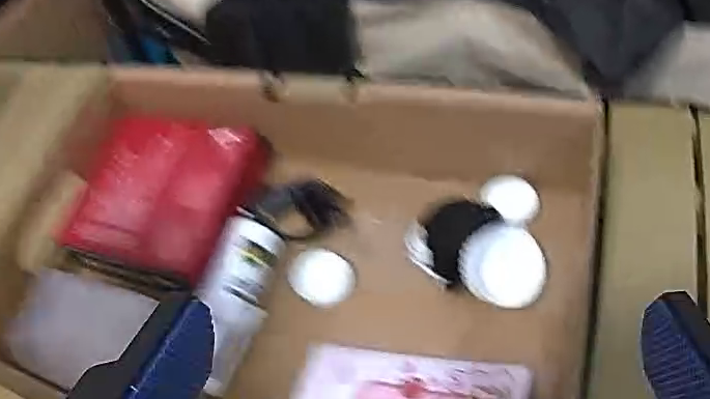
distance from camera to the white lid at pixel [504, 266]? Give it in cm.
30.9 cm, roughly.

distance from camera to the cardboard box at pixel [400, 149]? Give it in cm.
37.0 cm, roughly.

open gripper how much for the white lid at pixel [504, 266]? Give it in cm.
About 4.4 cm.

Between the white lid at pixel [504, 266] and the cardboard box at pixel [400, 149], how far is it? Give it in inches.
Just about 3.9 in.

